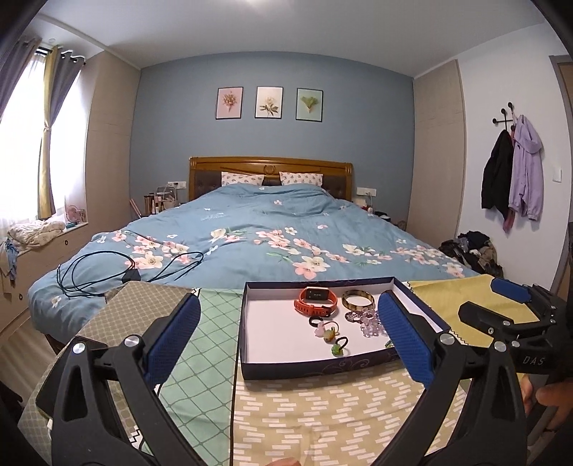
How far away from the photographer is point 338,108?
7.230 feet

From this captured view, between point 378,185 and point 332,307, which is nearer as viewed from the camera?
point 332,307

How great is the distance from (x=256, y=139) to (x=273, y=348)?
7.646 ft

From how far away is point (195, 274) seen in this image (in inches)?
22.12

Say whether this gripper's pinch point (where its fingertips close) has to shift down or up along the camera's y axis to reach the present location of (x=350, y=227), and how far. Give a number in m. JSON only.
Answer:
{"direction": "up", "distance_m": 0.054}

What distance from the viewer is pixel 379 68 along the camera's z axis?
6.772 feet

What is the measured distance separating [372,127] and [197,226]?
2.239 metres

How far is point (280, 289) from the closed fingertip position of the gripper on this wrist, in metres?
0.261

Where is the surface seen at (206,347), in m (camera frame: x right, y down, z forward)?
(-0.109, 0.152, 0.247)

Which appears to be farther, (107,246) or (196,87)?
(196,87)

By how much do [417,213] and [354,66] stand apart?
6.468ft

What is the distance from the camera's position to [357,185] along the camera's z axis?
8.025 feet

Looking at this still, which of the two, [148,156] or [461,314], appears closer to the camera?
[461,314]

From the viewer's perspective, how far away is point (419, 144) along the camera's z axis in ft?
7.255

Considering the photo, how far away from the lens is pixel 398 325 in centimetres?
8.7

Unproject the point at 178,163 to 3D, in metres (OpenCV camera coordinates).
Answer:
(-1.283, -0.781, 2.263)

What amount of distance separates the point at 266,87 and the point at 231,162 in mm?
967

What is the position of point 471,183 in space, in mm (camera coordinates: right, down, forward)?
(1658, -429, 1453)

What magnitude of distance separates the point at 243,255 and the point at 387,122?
2505 mm

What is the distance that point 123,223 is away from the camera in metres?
2.196

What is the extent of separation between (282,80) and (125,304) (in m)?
2.578

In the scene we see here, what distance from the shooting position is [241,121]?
219.4 cm

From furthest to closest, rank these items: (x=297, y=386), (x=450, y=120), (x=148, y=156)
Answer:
1. (x=148, y=156)
2. (x=450, y=120)
3. (x=297, y=386)

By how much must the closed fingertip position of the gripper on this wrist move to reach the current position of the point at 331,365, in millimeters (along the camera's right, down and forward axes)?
(49, 117, 82)

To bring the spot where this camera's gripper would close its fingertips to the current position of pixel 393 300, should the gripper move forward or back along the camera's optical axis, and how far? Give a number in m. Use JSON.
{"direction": "back", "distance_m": 0.034}

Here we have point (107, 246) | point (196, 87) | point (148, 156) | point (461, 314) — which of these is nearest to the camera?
point (461, 314)

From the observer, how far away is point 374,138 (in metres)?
2.308
